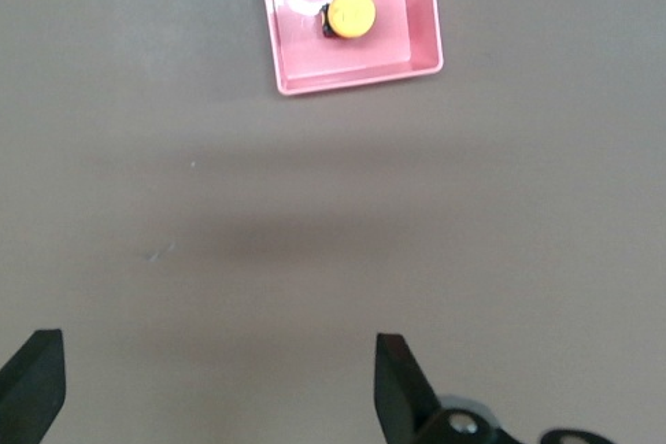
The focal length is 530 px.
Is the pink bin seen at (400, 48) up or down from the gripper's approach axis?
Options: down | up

up

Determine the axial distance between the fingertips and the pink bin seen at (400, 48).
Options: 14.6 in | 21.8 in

14.6 in

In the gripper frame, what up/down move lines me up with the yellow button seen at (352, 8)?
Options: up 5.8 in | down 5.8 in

up 5.8 in

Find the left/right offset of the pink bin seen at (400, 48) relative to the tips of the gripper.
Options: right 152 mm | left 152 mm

right 152 mm

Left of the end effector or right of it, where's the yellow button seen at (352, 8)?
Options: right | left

right

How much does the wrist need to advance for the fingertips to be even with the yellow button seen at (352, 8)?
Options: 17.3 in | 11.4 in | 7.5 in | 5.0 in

11.4 in

